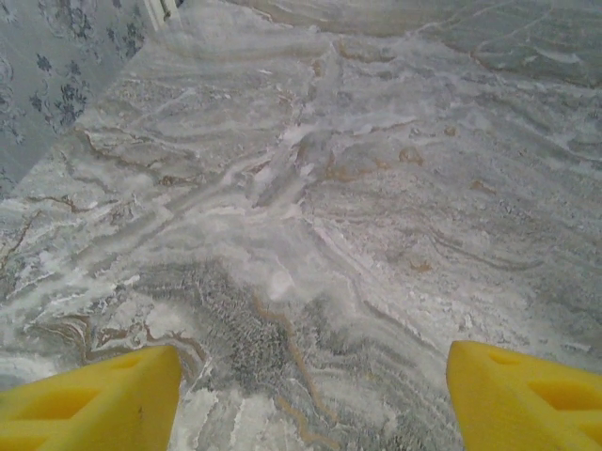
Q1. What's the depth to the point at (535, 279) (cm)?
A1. about 16.3 cm

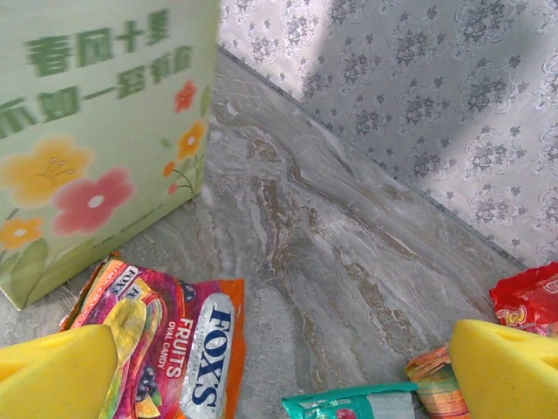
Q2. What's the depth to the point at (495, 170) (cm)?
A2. about 47.4 cm

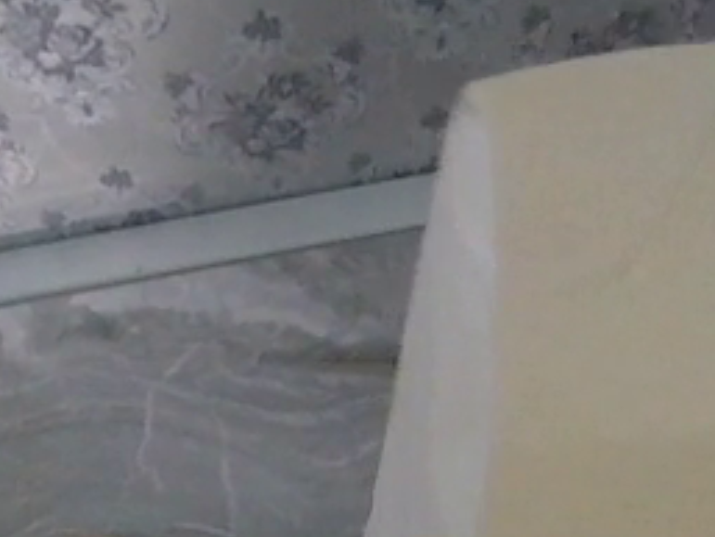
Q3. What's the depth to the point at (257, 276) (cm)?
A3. about 38.8 cm

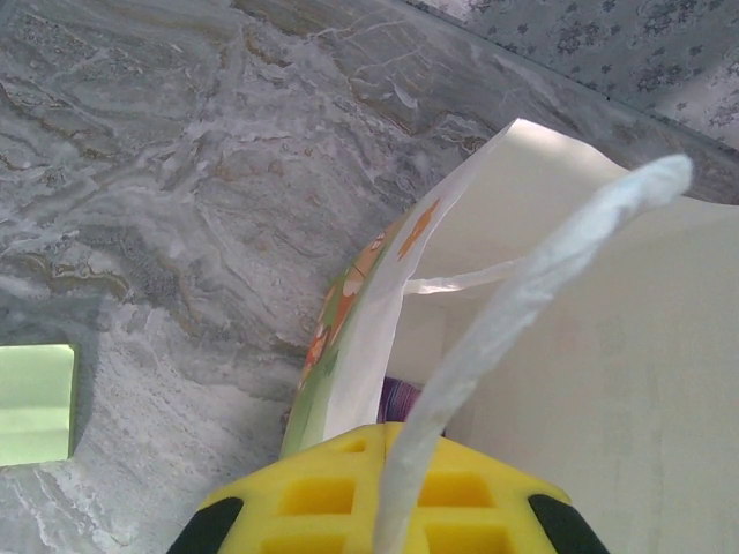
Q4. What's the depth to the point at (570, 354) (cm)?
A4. about 24.7 cm

